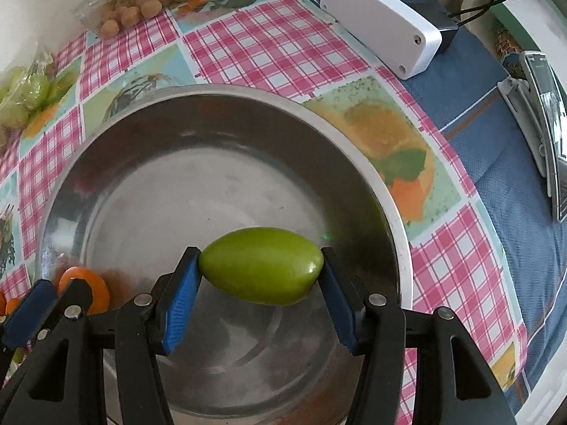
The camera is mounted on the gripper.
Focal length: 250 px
If the smooth green oval fruit at pixel (266, 265) and the orange at pixel (98, 287) were packed into a tray keeping their left-to-right order from the photo, which end would the smooth green oval fruit at pixel (266, 265) go in, left or right?
=> right
In a horizontally flipped copy of this image, which side of the smooth green oval fruit at pixel (266, 265) would the orange at pixel (98, 287) be on, right or left?
=> right
Suppose a sheet of paper hides the photo's left half. Would most of the steel bowl at pixel (190, 166) be hidden?
=> yes
